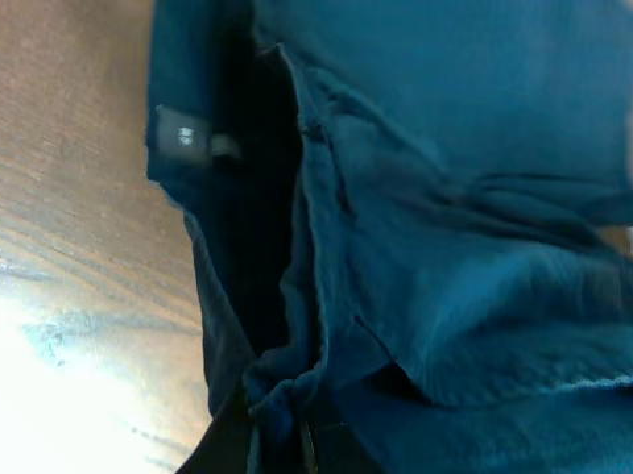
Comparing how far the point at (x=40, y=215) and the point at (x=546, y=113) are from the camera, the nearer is the point at (x=40, y=215).
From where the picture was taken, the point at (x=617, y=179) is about 46.8 centimetres away.
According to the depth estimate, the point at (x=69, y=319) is 23.9 centimetres from the camera.
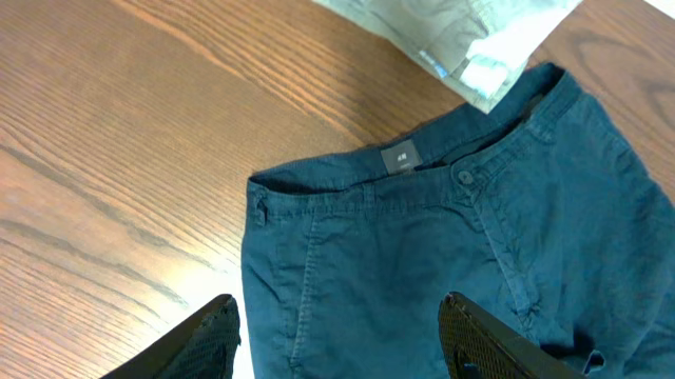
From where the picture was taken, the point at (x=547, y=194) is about 38.0 centimetres away.
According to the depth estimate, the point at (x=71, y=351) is 34.1 centimetres from the camera.
